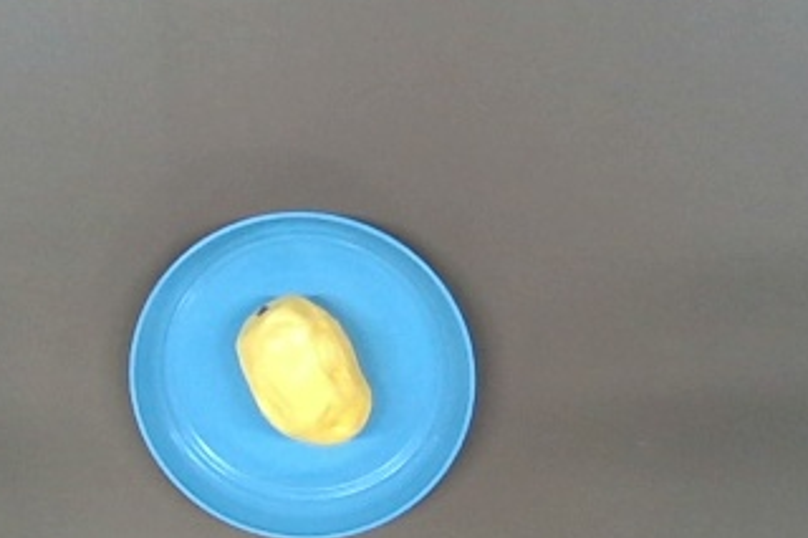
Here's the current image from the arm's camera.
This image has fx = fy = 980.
Q1. Judging by the image, how wide do you think the potato is? Tell me briefly.
A1. Close to 5.9 cm.

Q2. The potato, length end to end? Answer in a sentence.
A2. It's 8.7 cm long.

Q3. What's the depth to the potato? Tell me briefly.
A3. Somewhere near 52.6 cm.

